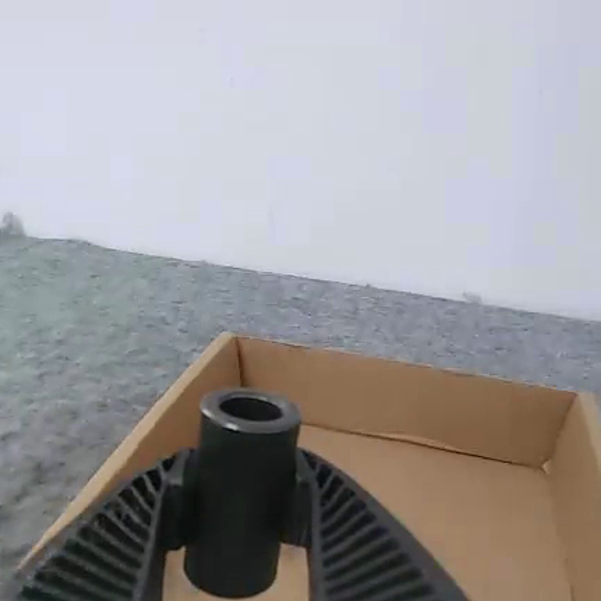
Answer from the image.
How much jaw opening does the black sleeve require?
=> 0.018 meters
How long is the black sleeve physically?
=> 0.038 meters
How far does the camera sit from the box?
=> 0.263 meters
